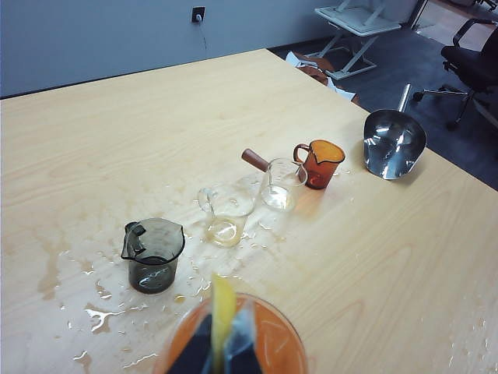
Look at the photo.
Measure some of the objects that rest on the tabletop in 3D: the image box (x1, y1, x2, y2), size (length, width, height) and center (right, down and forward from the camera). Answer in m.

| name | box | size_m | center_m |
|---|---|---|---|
| clear glass pitcher | [121, 218, 185, 294] | [0.059, 0.058, 0.063] | [-0.103, 0.076, 0.381] |

